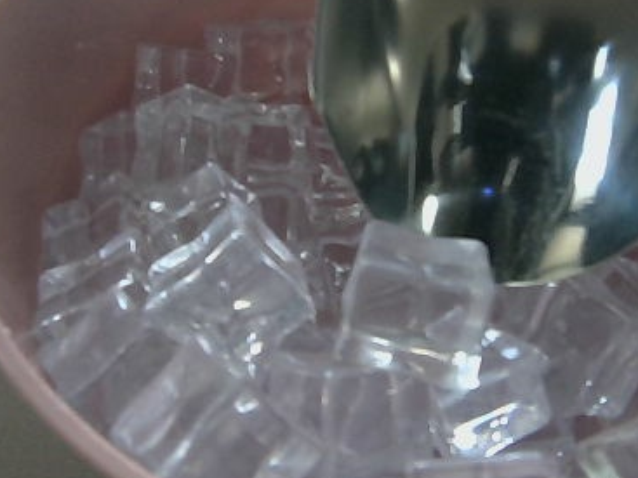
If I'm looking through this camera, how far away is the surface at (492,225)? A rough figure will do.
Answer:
164 millimetres.
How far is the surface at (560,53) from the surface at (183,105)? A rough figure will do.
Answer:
102 millimetres.
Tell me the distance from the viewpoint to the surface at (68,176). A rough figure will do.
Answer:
199 millimetres.
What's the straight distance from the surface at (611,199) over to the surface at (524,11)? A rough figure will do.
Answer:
42 millimetres.
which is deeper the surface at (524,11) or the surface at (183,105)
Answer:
The surface at (183,105).
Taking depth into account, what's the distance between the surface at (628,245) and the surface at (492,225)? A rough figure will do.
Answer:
30 millimetres.
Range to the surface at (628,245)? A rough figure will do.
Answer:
169 millimetres.
